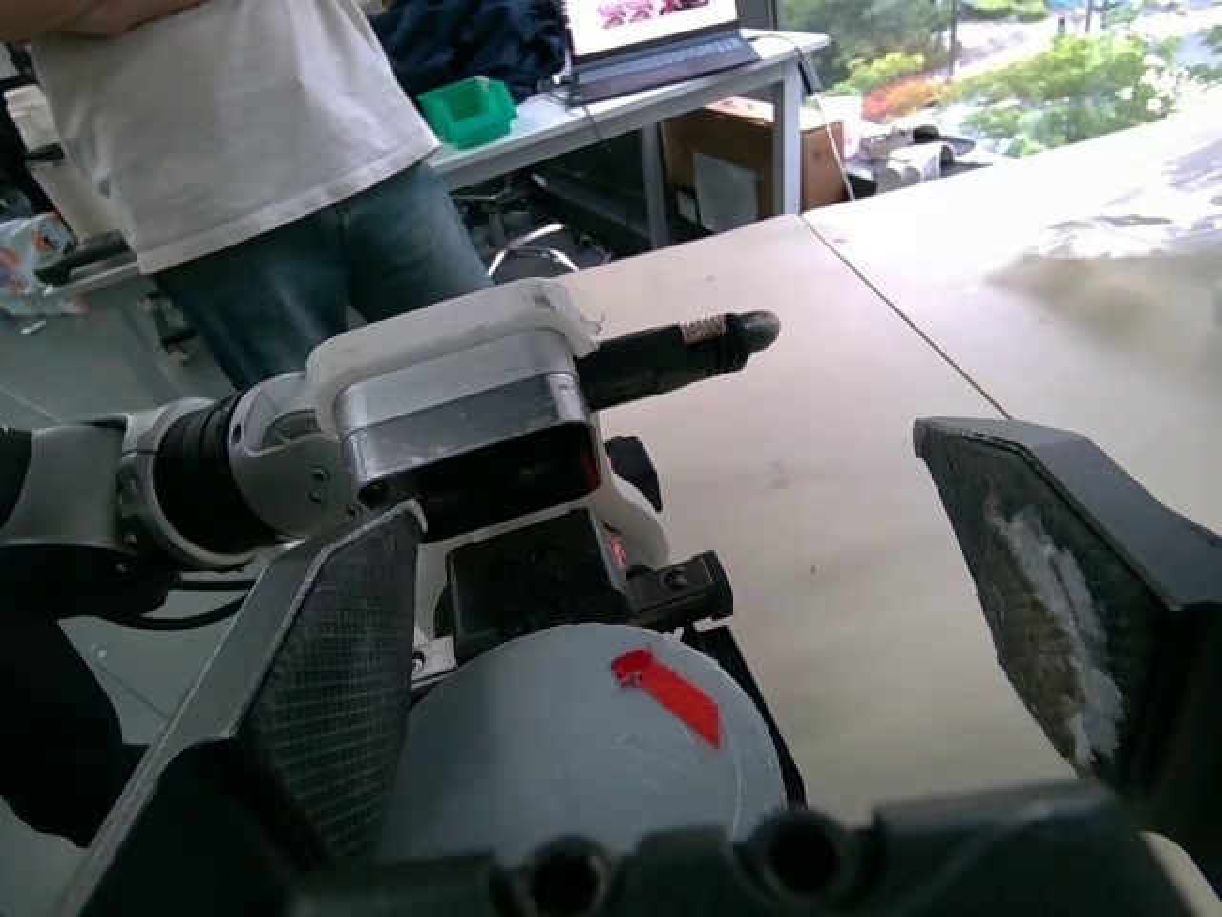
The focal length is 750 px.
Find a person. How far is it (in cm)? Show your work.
Pixel: (249, 113)
Edge pixels: (121, 214), (388, 59)
Apparent size = √((388 − 121)² + (214 − 59)²) = 309 px
Actual size ≈ 39.4 cm
Distance from the camera = focal length × actual size / apparent size = 750 × 39.4 / 309 = 95.6 cm
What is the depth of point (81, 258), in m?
1.163
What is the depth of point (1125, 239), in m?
0.445
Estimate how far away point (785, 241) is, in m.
0.590
